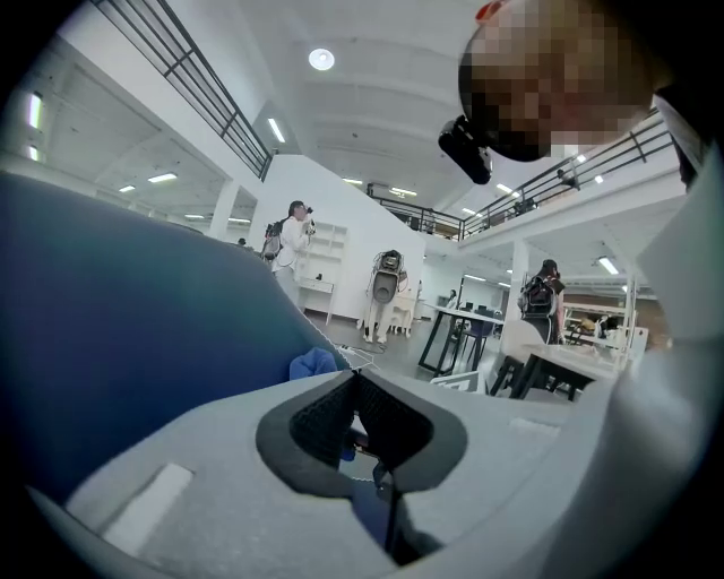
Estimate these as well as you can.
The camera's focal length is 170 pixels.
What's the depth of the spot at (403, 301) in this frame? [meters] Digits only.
3.23
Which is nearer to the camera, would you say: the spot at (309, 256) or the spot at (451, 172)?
spot at (309, 256)
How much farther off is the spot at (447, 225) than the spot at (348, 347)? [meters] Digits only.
3.26
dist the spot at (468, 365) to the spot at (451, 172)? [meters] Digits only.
6.96
